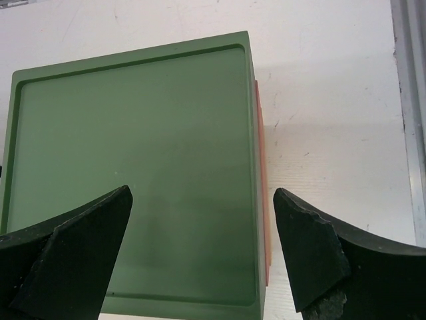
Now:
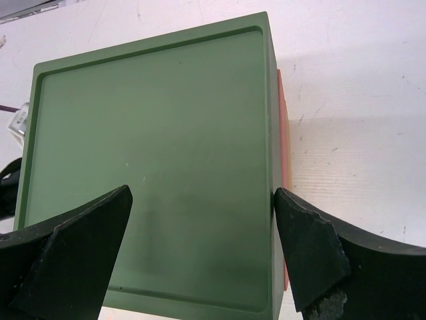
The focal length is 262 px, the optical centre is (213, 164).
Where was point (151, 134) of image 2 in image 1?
[139, 143]
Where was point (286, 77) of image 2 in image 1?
[262, 84]
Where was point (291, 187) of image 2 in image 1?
[267, 189]
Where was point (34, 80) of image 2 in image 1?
[13, 88]
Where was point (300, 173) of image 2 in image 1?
[275, 176]
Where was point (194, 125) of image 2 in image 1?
[181, 136]
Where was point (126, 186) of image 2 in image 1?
on the gripper
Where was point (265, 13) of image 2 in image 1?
[246, 32]
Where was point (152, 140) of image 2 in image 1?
[139, 149]
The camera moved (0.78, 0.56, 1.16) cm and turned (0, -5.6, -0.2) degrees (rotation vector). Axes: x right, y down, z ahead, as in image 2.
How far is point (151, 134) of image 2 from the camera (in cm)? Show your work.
Match in image 1: (139, 143)
Lens distortion: small
With the camera's turn undone = (139, 143) rotated by (0, 5.6, 0.2) degrees = (166, 143)
Shift in x = 166 − 151 = 15 px
Pixels from centre = 166 − 213 = -47 px
Depth = (focal length × move right − pixels from centre × move ahead) ÷ shift = (262 × 0.78 − (-47) × 1.16) ÷ 15 = (204.36 − (-54.52)) ÷ 15 = 258.88 ÷ 15 = 17.3 cm
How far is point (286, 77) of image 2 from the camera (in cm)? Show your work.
Match in image 1: (262, 84)
Lens distortion: small
With the camera's turn undone = (262, 84) rotated by (0, 5.6, 0.2) degrees = (289, 82)
Shift in y = 82 − 77 = 5 px, too small to triangulate
Depth ≈ 37.5 cm
